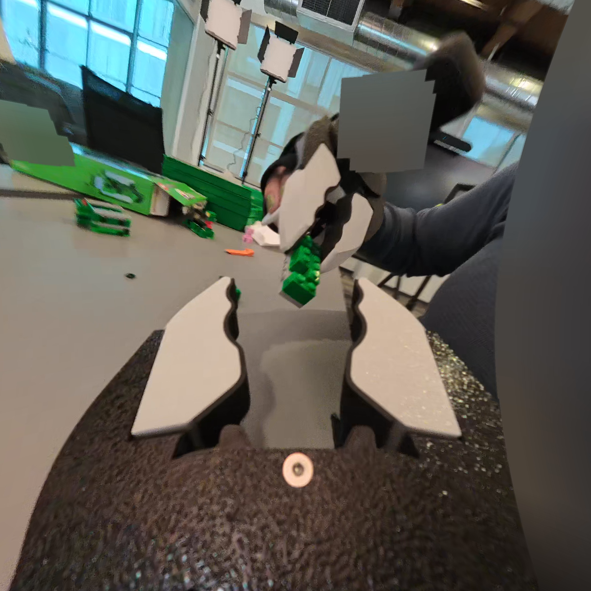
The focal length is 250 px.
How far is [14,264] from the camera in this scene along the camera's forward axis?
244 mm

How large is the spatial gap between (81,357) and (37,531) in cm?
17.2

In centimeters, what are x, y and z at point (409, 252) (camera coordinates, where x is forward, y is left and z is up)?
(38.8, -17.7, 6.6)

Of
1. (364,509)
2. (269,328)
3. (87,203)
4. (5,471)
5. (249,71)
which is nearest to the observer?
(364,509)

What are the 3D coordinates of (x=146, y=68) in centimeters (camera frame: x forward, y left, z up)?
(386.9, 230.1, 350.5)

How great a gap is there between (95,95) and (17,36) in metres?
5.29

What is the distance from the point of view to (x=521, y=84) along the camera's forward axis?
112.65 inches

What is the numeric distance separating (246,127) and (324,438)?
15.922 feet

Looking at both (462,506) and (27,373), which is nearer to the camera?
(462,506)

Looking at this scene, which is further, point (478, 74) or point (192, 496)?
point (478, 74)

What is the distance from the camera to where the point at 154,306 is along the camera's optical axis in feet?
0.88

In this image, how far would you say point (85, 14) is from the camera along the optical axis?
372.5 centimetres

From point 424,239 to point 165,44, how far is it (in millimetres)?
5413

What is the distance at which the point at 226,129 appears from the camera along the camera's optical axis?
4091 mm

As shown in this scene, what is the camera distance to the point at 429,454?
0.06 m

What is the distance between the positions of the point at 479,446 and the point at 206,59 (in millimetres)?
5145

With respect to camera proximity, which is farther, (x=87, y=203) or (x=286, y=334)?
(x=87, y=203)

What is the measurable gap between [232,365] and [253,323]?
9.48 inches

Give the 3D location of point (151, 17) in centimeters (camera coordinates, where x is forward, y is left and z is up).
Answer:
(363.8, 208.5, 403.1)

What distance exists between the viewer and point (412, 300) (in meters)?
1.73

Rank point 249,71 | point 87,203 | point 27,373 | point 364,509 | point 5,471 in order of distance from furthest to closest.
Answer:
point 249,71 → point 87,203 → point 27,373 → point 5,471 → point 364,509

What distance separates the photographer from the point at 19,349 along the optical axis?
0.17 m

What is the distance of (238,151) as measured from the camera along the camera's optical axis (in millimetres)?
4182
